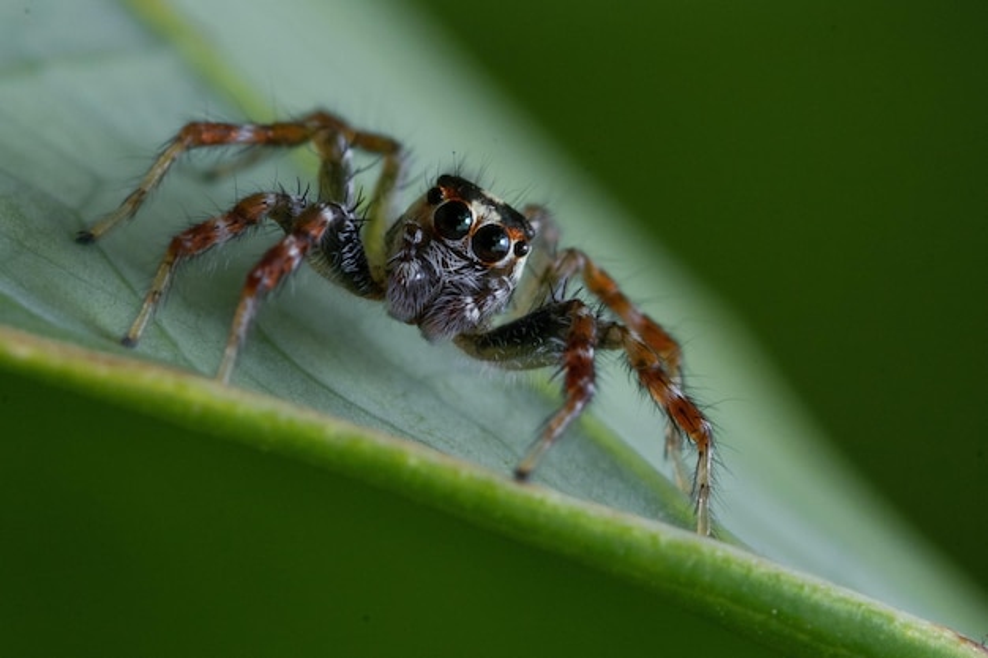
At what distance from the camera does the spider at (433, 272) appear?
38 mm.

